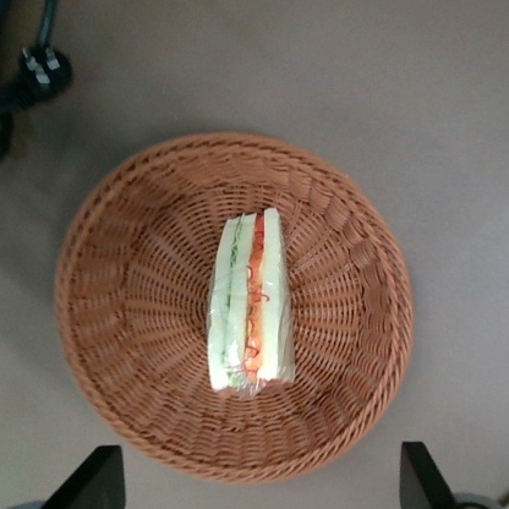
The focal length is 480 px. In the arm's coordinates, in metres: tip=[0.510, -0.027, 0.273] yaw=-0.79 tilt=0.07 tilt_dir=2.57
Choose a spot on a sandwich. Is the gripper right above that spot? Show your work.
Sandwich: at (247, 301)
Where the gripper would land: (326, 303)
Gap right in the image ≈ -0.051 m
Gap up in the image ≈ 0.017 m
Image right, in the arm's axes = (cos(yaw), sin(yaw)) = (cos(-0.79), sin(-0.79)) = (0.704, -0.710)
Image up, in the arm's axes = (-sin(yaw), cos(yaw)) = (0.710, 0.704)
Move = gap right × image right + gap up × image up = -0.051 × (0.704, -0.710) + 0.017 × (0.710, 0.704) = (-0.024, 0.048) m
Goal = tip + move = (0.510, -0.027) + (-0.024, 0.048) = (0.486, 0.021) m
Distance to move = √((-0.024)² + 0.048²) = 0.054 m
Lined up (within 0.02 m)? 0.054 ≥ 0.02, so no
